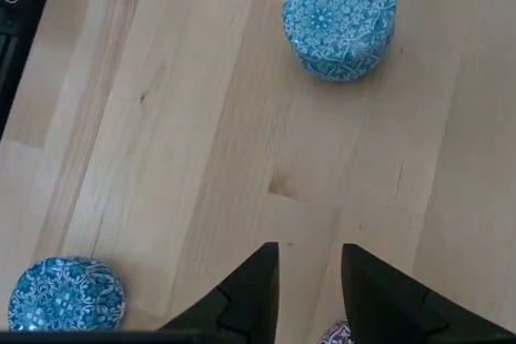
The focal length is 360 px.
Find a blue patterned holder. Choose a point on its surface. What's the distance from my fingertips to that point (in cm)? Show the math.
Where the fingertips would meet: pixel (316, 260), depth ≈ 10.9 cm
Blue patterned holder: pixel (68, 292), depth ≈ 20.3 cm
Forward = object depth - fingertip depth = 20.3 - 10.9 = 9.4 cm
Right of the fingertips ≈ -13.2 cm
Down from the fingertips ≈ 3.5 cm
Total distance = √(forward² + right² + down²) = √(9.4² + (-13.2)² + 3.5²) = 16.6 cm
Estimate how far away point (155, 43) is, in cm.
25.7
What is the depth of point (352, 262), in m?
0.093
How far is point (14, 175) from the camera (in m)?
0.267
